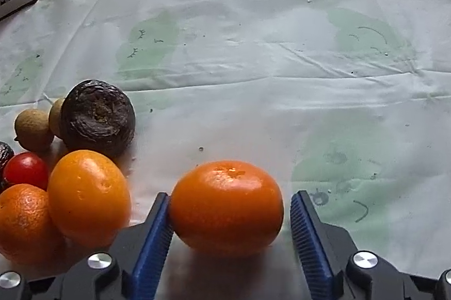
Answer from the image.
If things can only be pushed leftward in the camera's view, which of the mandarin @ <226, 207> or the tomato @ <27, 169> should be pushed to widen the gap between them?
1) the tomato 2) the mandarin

1

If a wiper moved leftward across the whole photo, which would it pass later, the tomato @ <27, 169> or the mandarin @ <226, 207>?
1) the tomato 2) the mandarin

1

